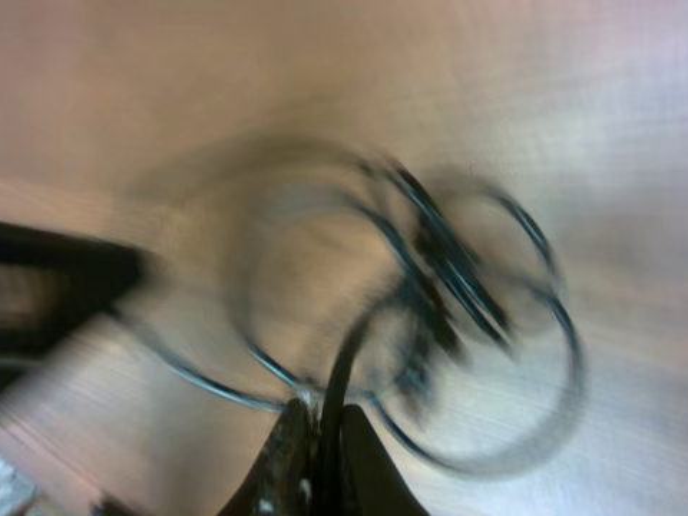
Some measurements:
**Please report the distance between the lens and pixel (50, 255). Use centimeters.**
The camera is 16.1 cm from pixel (50, 255).

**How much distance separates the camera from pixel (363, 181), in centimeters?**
Its depth is about 30.5 cm.

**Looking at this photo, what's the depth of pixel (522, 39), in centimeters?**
That's 24.6 cm.

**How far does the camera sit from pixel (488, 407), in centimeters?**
The depth is 28.9 cm.

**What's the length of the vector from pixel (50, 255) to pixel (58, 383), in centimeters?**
Roughly 47.4 cm in a straight line.

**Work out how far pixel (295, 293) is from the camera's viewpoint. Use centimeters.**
34.7 cm or so.

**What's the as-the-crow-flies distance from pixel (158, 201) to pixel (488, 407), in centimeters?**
approx 31.2 cm

